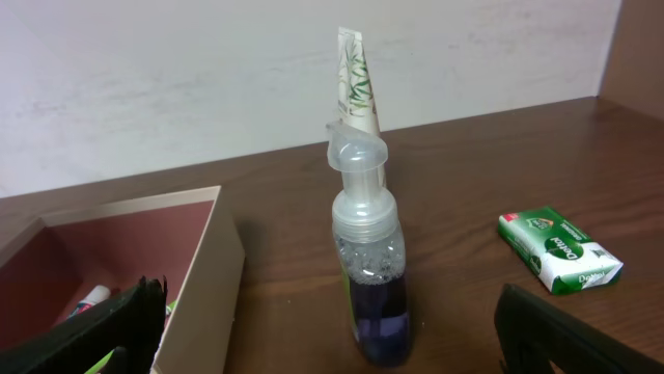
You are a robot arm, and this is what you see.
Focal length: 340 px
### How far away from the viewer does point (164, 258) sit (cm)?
36.8

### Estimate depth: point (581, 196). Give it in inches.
15.3

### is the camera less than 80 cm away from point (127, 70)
yes

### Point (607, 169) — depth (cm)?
42.7

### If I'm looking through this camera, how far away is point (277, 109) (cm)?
56.4

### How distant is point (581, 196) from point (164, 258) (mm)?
479

